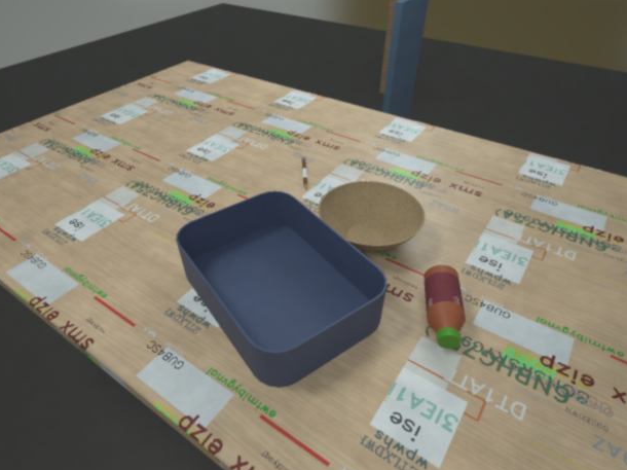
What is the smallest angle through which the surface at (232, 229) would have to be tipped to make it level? 90 degrees
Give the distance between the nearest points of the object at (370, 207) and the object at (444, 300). 5.7 cm
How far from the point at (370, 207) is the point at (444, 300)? 26.7 cm
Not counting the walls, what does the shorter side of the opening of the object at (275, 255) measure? 20.9 cm
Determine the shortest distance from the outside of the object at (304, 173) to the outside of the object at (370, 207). 10.7 cm
